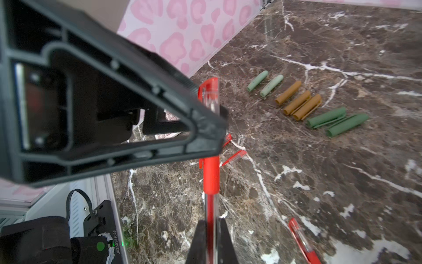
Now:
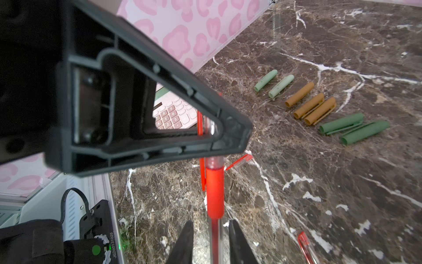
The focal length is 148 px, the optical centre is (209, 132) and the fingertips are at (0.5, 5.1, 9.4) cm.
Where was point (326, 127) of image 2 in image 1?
[313, 121]
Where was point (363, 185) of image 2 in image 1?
[347, 172]
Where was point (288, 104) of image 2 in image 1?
[278, 102]
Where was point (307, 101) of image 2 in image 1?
[296, 99]
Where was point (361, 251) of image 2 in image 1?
[346, 232]
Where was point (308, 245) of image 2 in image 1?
[298, 230]
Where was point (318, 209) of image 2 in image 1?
[307, 197]
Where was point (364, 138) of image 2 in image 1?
[347, 129]
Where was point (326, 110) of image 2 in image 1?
[312, 106]
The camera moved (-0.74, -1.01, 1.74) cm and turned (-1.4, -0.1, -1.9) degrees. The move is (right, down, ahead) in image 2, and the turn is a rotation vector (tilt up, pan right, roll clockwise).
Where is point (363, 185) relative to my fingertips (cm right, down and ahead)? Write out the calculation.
Match in image 1: (347, 172)
Lens distortion: small
With the camera's turn undone = (347, 172) rotated by (1.4, 0.1, 1.9) degrees = (345, 173)
Shift in x = 345 - 363 = -18 px
Pixels from centre = 345 - 209 = 136 px
Depth = (focal length * move right - pixels from centre * move ahead) / shift = (148 * (-0.74) - 136 * 1.74) / (-18) = (-109.52 - 236.64) / (-18) = -346.16 / (-18) = 19.2 cm
Right of the camera ≈ 20.1 cm
Down from the camera ≈ 6.5 cm
From the fingertips = (right, down, depth) - fingertips = (20.1, 6.5, 19.2) - (0.5, 5.1, 9.4) = (19.6, 1.4, 9.8) cm
Would the fingertips close on that exact spot? no
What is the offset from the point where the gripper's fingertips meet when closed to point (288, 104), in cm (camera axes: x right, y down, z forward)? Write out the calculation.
Match in image 1: (278, 102)
Lens distortion: small
With the camera's turn undone = (278, 102) rotated by (1.4, 0.1, 1.9) degrees = (280, 101)
Shift in x = 280 - 288 = -8 px, too small to triangulate
Depth ≈ 27.1 cm
Right of the camera ≈ 14.5 cm
Down from the camera ≈ -4.7 cm
From the fingertips = (right, down, depth) - fingertips = (14.5, -4.7, 27.1) - (0.5, 5.1, 9.4) = (14.0, -9.8, 17.7) cm
Would the fingertips close on that exact spot? no
